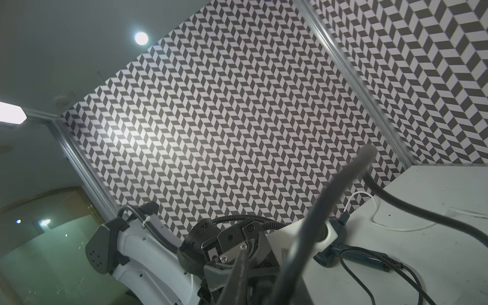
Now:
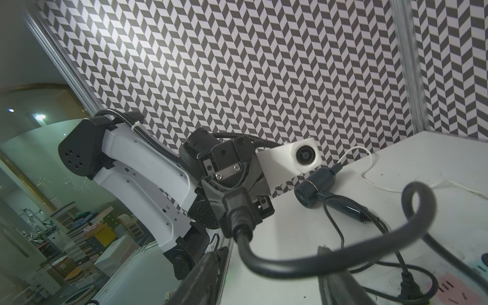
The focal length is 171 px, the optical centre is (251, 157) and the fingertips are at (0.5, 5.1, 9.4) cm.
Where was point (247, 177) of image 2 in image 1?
[255, 253]
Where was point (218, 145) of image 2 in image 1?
[226, 230]
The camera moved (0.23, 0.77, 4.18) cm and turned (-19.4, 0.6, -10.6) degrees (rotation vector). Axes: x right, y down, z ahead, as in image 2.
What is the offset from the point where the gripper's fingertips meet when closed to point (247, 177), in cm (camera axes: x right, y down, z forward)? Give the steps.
Match in image 1: (255, 253)
Lens distortion: small
Without the rotation = (255, 253) rotated by (19.4, -0.6, 10.6) degrees = (242, 186)
Disparity in y = 186 - 177 = 9 px, too small to triangulate
Depth by eye ≈ 18.7 cm
Right of the camera = (x - centre x) × depth / focal length = (247 - 251) × 18.7 / 171 = -0.4 cm
Down from the camera = (y - centre y) × depth / focal length = (177 - 157) × 18.7 / 171 = 2.2 cm
Offset = (right, down, depth) - fingertips = (-0.4, 2.2, 18.7) - (0.5, 5.1, 9.4) = (-0.9, -2.9, 9.3) cm
Between the fingers? no
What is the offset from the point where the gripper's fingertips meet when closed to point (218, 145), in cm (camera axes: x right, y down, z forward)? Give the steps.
Match in image 1: (226, 230)
Lens distortion: small, but non-square pixels can throw off triangulation
Depth by eye ≈ 20.0 cm
Right of the camera = (x - centre x) × depth / focal length = (218 - 251) × 20.0 / 171 = -3.9 cm
Down from the camera = (y - centre y) × depth / focal length = (145 - 157) × 20.0 / 171 = -1.4 cm
Offset = (right, down, depth) - fingertips = (-3.9, -1.4, 20.0) - (0.5, 5.1, 9.4) = (-4.4, -6.5, 10.6) cm
Between the fingers? no
